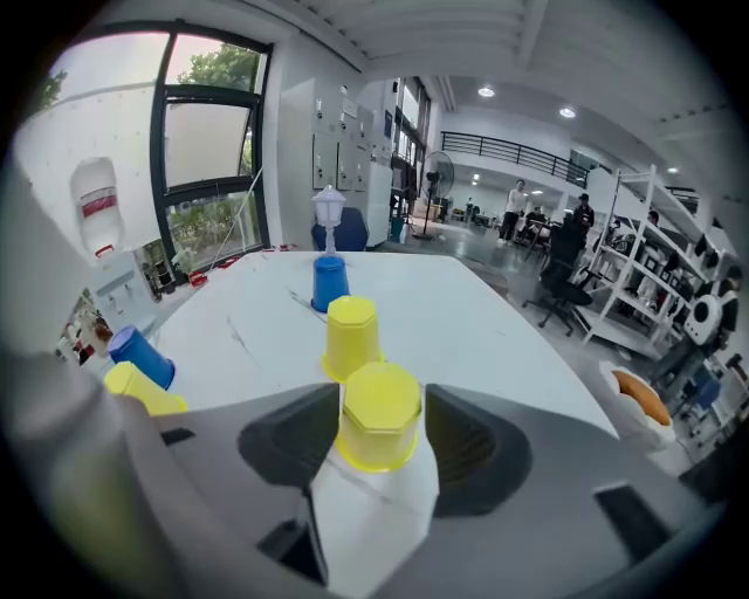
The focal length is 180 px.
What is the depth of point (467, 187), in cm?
447.1
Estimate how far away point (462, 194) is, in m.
4.655
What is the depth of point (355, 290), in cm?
34.6
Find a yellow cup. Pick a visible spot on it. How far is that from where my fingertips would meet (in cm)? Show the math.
Where the fingertips would meet: pixel (369, 380), depth ~ 10.7 cm
Yellow cup: pixel (352, 348), depth ~ 16.2 cm
Forward = object depth - fingertip depth = 16.2 - 10.7 = 5.5 cm
Right of the fingertips ~ -1.9 cm
Down from the fingertips ~ -0.6 cm
Distance = sqrt(forward**2 + right**2 + down**2) = sqrt(5.5**2 + (-1.9)**2 + (-0.6)**2) = 5.8 cm
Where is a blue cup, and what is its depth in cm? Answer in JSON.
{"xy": [331, 283], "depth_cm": 26.4}
